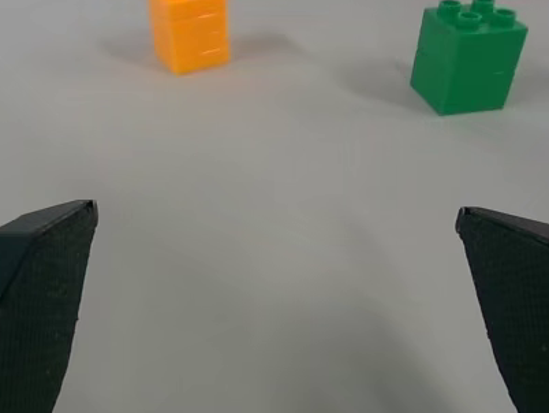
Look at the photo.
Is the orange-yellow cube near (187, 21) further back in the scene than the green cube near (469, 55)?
yes

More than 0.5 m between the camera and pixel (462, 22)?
no

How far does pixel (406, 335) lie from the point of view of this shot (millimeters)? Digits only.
141

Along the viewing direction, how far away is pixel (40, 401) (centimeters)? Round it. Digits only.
7

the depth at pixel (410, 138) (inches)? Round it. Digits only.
9

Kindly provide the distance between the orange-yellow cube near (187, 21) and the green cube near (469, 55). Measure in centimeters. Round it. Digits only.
13

